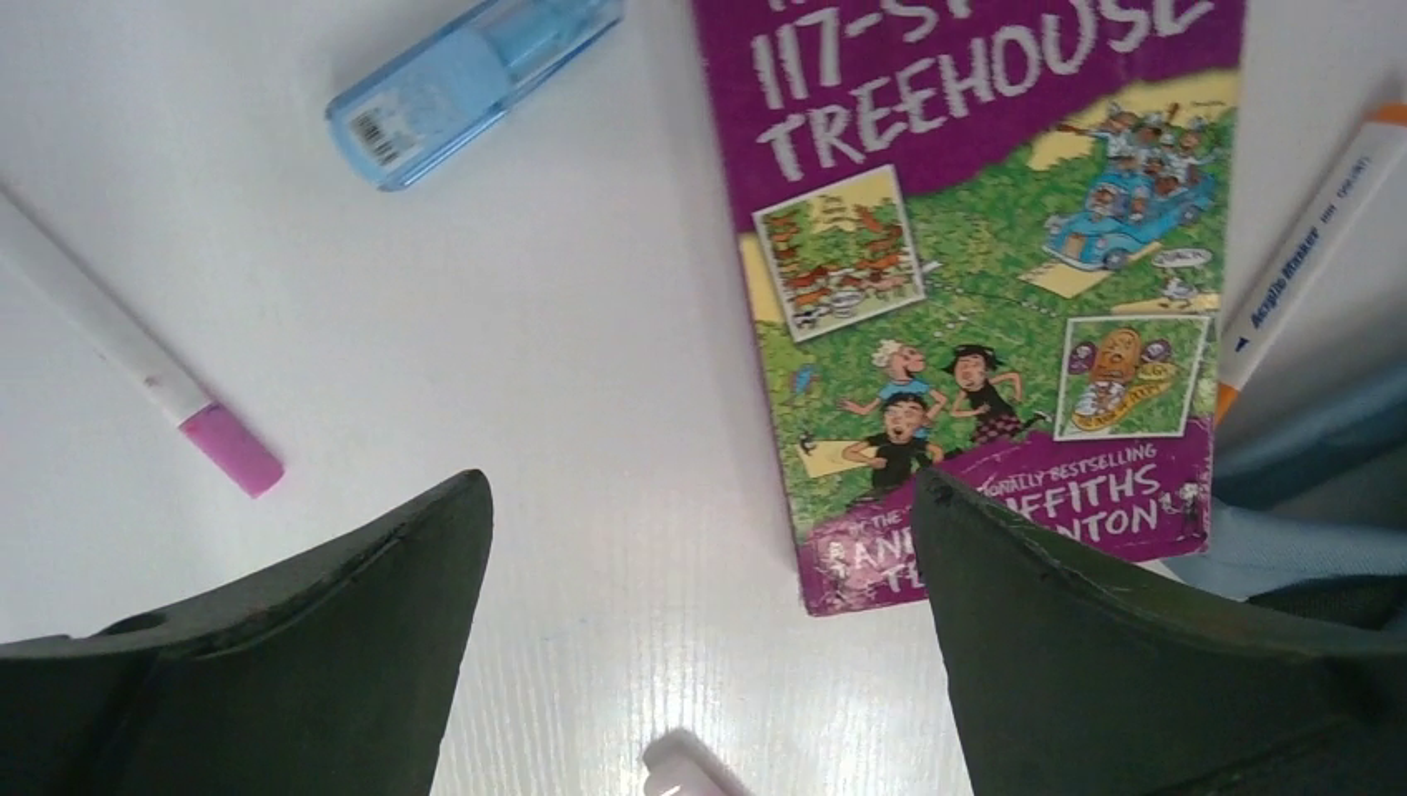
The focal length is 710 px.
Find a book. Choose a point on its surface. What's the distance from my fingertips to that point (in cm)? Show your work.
Where the fingertips would meet: at (699, 486), depth ≈ 14.9 cm
Book: at (974, 145), depth ≈ 18.6 cm
Forward = object depth − fingertip depth = 18.6 − 14.9 = 3.7 cm
Right of the fingertips ≈ 7.2 cm
Down from the fingertips ≈ -8.5 cm
Distance = √(forward² + right² + down²) = √(3.7² + 7.2² + (-8.5)²) = 11.7 cm
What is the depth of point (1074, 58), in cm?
17.8
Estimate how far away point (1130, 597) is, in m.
0.080
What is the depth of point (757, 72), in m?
0.179
